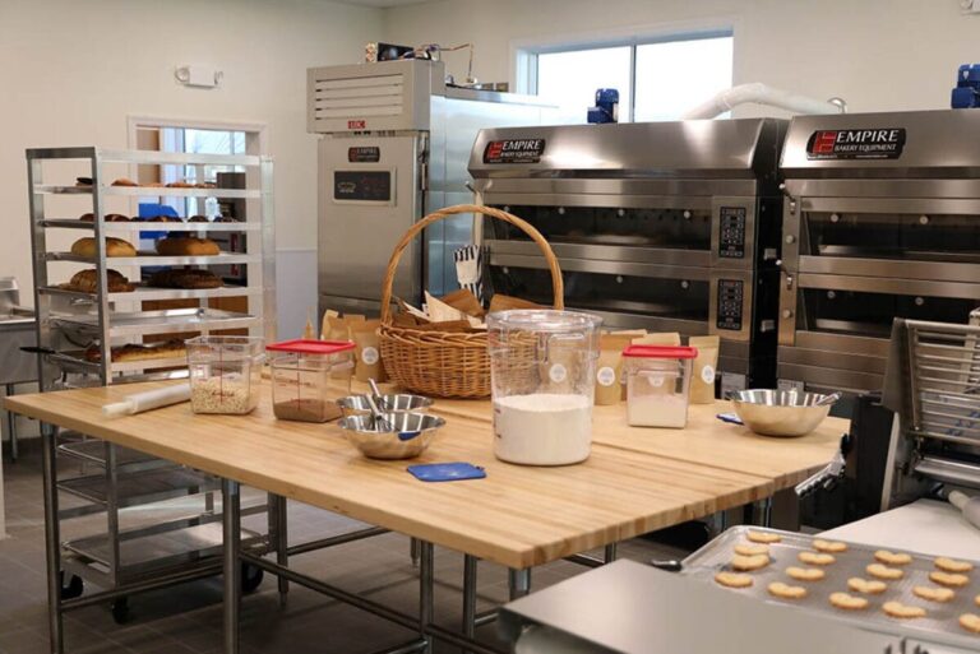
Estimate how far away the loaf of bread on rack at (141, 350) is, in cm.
397.7
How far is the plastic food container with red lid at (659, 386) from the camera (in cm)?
254.7
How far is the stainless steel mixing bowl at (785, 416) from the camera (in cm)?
248.6
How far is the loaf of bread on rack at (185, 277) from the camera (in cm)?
424.2
